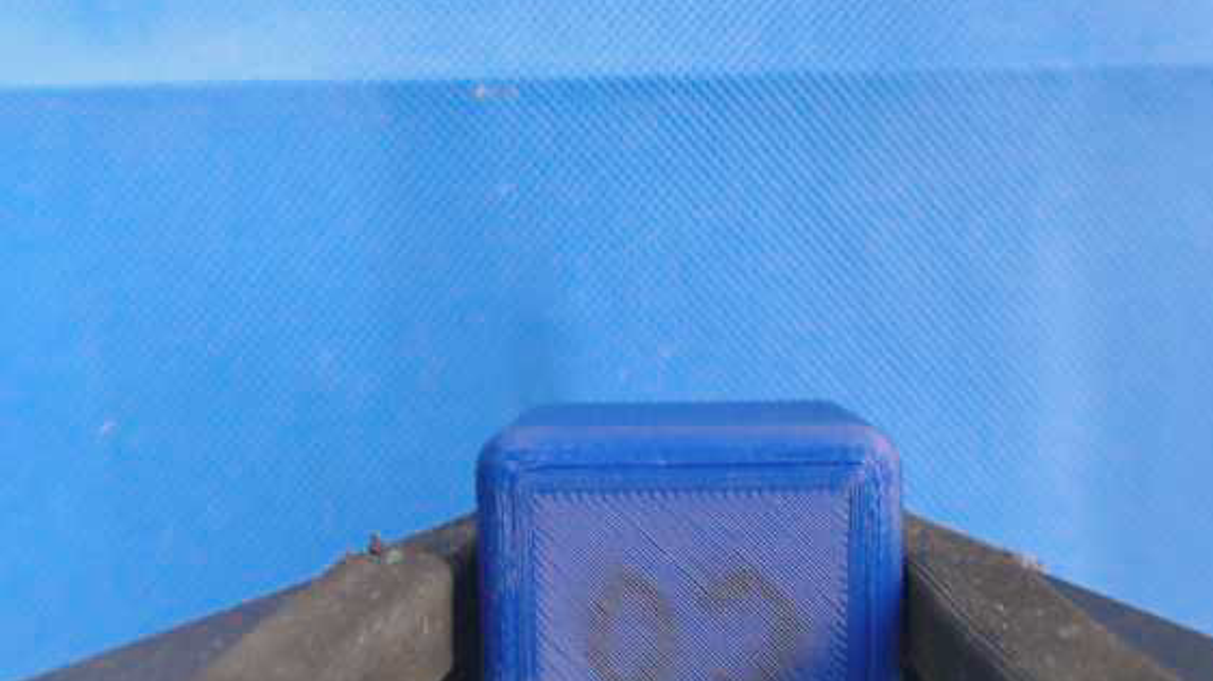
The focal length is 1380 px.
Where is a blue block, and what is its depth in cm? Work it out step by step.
Pixel: (688, 615)
Edge pixels: (480, 616), (897, 610)
Apparent size = sqrt((897 - 480)^2 + (616 - 610)^2) = 417 px
Physical size ≈ 3.8 cm
Distance from the camera = focal length * physical size / apparent size = 1380 * 3.8 / 417 = 12.6 cm
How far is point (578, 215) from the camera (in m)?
0.214
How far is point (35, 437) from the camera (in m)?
0.216
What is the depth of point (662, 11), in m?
0.209
